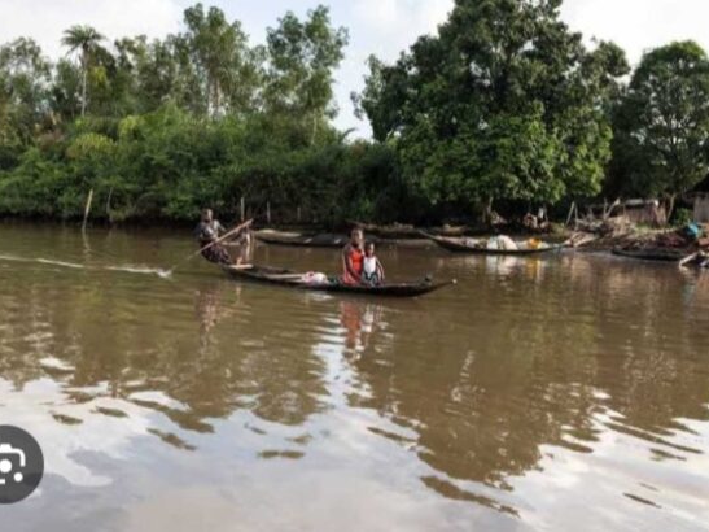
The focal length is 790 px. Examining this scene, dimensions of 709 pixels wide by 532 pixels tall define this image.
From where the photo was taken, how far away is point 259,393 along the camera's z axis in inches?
291

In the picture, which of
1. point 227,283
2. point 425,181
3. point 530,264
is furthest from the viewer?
point 425,181

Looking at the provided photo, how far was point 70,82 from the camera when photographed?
43961mm

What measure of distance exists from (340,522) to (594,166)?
993 inches

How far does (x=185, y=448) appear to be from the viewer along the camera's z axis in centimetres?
590

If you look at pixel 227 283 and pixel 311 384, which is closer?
pixel 311 384

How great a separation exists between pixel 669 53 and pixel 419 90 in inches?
394

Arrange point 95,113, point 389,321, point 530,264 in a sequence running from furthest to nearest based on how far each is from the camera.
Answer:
point 95,113, point 530,264, point 389,321

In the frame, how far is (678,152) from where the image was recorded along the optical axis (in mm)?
30293

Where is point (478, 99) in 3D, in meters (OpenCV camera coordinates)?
(4.33, -5.79, 27.23)

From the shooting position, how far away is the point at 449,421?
22.0 feet

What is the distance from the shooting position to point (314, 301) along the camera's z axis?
43.0 ft

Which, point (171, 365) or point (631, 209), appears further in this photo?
point (631, 209)

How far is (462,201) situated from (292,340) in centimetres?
2184

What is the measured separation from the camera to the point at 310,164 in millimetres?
33207

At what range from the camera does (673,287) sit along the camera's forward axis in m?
17.8

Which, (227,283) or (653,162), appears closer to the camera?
(227,283)

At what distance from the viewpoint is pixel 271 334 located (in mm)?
10285

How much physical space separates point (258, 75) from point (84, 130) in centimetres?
889

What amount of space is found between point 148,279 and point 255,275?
2289mm

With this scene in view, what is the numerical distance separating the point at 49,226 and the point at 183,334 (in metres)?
26.9

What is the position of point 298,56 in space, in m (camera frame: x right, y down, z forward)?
(-2.57, -9.68, 36.48)

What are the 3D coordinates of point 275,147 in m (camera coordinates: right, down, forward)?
(-3.51, -5.27, 35.11)
